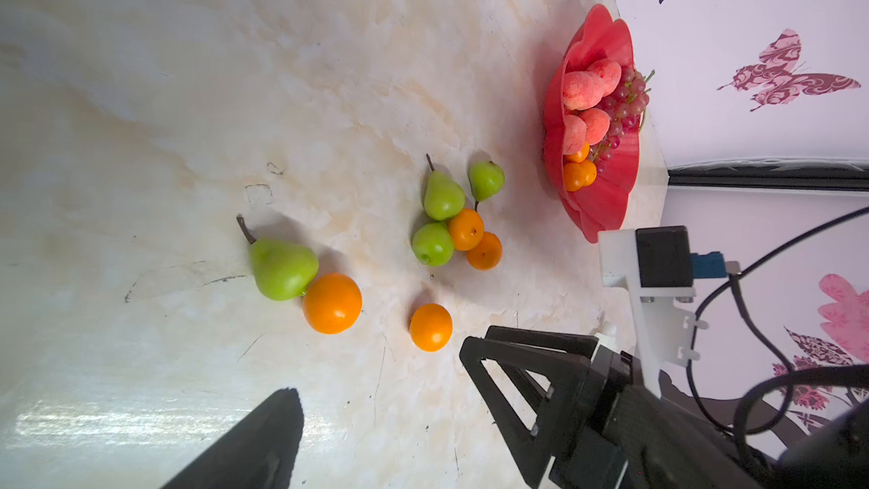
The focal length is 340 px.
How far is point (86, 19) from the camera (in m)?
0.133
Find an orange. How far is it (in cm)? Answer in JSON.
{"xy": [333, 297], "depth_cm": 19.0}
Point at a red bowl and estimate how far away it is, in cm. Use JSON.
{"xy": [595, 207], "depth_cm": 45.3}
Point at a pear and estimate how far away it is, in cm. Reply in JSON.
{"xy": [282, 261], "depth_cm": 17.1}
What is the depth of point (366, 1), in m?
0.219
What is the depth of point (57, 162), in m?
0.131
